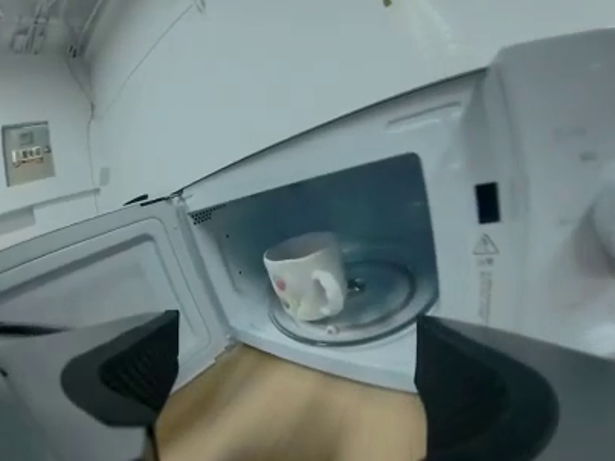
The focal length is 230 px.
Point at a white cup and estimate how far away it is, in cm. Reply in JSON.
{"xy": [304, 275], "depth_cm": 24.7}
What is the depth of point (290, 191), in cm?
47.8
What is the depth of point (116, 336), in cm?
5.0
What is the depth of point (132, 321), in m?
0.06
